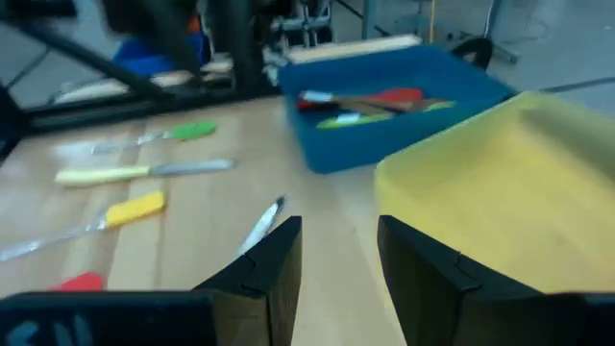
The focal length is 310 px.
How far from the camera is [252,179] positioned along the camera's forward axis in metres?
0.377

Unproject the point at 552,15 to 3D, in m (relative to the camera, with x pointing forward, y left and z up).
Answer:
(3.318, -2.617, 1.713)

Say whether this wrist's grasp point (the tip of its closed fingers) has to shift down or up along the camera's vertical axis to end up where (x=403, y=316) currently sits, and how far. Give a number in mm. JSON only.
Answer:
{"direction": "down", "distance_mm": 20}

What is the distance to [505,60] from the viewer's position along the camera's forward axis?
2.571 m

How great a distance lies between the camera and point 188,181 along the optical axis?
379 mm

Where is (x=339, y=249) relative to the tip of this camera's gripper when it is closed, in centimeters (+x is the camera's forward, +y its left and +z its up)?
(18.7, -1.9, -5.2)

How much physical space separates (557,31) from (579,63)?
78.1 cm

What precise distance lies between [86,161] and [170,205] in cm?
16.8

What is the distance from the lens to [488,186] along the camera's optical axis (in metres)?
0.347

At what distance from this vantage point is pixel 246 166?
15.52 inches

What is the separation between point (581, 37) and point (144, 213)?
389.5 cm

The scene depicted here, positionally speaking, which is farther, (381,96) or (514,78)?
(514,78)

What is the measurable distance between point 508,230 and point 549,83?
2.603 metres

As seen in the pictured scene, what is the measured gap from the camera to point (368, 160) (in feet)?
1.246

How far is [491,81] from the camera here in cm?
39.0

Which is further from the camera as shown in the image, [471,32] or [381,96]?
[471,32]

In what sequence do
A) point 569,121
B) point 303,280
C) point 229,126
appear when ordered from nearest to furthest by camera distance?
point 303,280 → point 569,121 → point 229,126

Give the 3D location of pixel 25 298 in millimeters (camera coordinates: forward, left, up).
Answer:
(35, 32, -14)

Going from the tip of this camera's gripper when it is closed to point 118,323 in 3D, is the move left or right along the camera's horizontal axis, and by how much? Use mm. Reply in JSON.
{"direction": "left", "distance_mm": 33}

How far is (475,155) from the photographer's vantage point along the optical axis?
380 millimetres

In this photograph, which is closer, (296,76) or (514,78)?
(296,76)

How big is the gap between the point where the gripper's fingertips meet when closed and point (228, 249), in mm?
219

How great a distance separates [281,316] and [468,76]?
45.2 centimetres

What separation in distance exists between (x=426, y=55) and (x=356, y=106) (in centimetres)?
15.4

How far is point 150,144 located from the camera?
439 millimetres

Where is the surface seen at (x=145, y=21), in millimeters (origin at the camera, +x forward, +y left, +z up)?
(180, 96, 90)

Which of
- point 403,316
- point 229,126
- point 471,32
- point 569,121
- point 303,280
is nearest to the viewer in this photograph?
point 403,316
